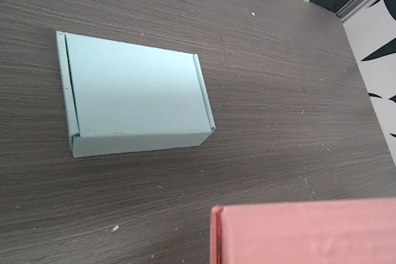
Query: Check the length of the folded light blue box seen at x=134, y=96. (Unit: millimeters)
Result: 155 millimeters
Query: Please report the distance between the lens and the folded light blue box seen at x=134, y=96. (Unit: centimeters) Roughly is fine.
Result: 25 centimeters
